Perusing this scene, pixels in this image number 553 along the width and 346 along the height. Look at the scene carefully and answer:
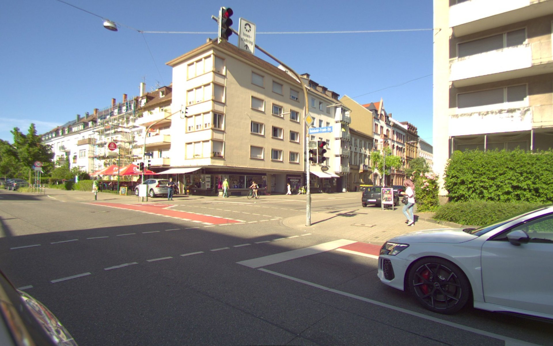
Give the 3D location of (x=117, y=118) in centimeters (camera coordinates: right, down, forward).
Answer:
(-2328, -785, 4330)

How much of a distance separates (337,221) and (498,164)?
6598 mm

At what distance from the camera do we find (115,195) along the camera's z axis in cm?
2808

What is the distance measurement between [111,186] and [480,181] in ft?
121

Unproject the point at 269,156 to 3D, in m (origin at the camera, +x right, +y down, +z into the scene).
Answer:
(-0.38, -1.86, 34.72)

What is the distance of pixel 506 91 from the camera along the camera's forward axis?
575 inches

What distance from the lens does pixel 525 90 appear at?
1409 centimetres

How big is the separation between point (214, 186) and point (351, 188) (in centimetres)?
3075

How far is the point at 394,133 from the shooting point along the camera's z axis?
72331 millimetres

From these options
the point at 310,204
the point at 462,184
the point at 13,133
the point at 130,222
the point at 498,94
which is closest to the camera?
the point at 130,222

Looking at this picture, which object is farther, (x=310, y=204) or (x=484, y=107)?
(x=310, y=204)

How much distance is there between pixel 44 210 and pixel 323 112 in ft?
125

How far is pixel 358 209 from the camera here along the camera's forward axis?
19256 millimetres

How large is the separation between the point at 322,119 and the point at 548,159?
3521 cm

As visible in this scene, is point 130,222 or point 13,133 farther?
point 13,133

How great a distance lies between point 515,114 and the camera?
1300 centimetres

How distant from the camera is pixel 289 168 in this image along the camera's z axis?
37.9 m

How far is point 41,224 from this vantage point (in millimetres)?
9384

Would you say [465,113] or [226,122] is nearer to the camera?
[465,113]

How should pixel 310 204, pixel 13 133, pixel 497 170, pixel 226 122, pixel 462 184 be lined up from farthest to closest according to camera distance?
pixel 13 133, pixel 226 122, pixel 310 204, pixel 462 184, pixel 497 170

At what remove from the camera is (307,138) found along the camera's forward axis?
41.4 m

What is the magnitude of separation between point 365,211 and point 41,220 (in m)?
15.1

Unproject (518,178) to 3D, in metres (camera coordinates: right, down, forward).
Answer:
(9.03, 0.22, 10.56)
